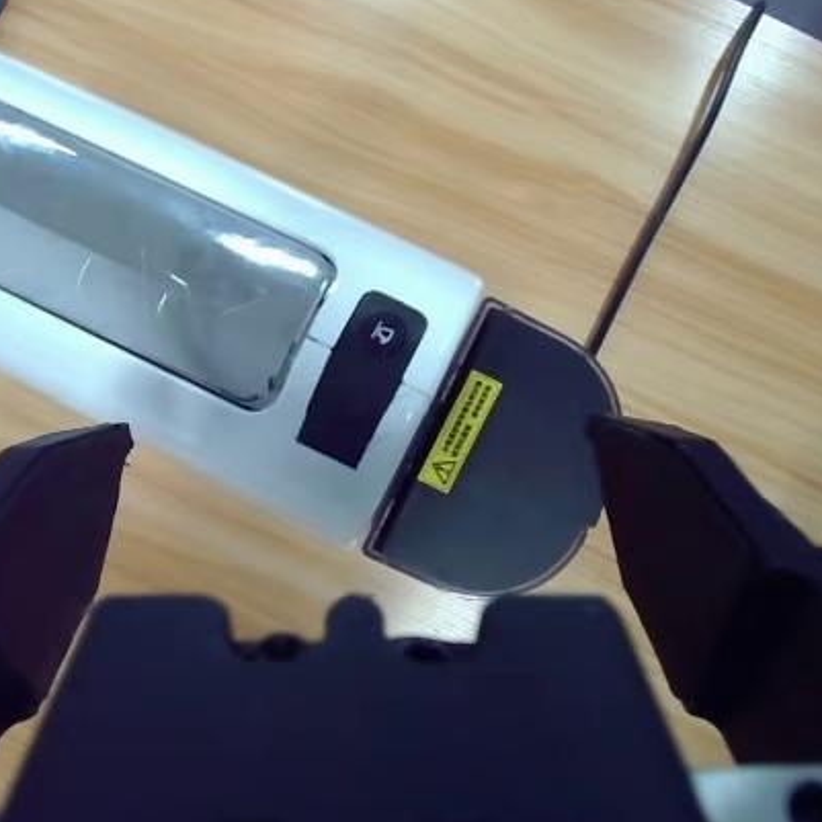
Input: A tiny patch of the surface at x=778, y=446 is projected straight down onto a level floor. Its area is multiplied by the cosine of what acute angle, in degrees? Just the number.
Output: 0
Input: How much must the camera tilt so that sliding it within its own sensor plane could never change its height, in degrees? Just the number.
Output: 8
